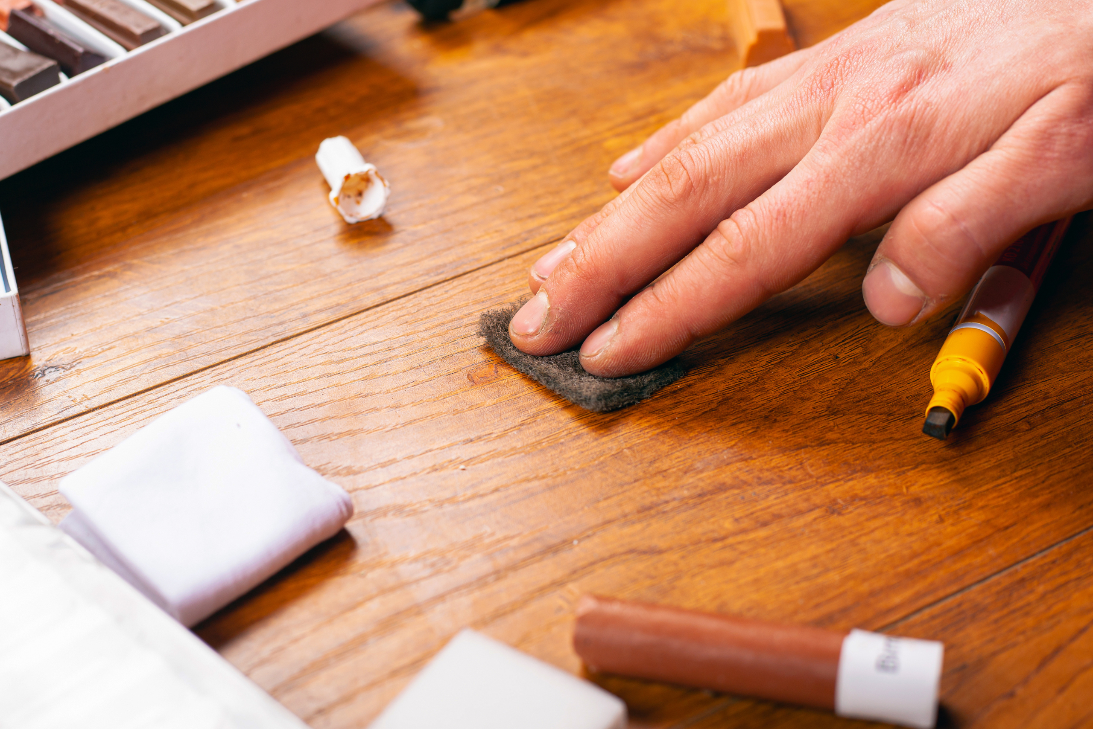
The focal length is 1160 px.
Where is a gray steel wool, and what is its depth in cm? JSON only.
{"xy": [573, 371], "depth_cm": 32.9}
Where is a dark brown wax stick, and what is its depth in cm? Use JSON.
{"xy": [708, 652], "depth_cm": 25.8}
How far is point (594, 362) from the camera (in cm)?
32.8
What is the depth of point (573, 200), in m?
0.391
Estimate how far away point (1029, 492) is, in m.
0.296
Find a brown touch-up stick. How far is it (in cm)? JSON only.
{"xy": [51, 43], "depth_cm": 38.4}
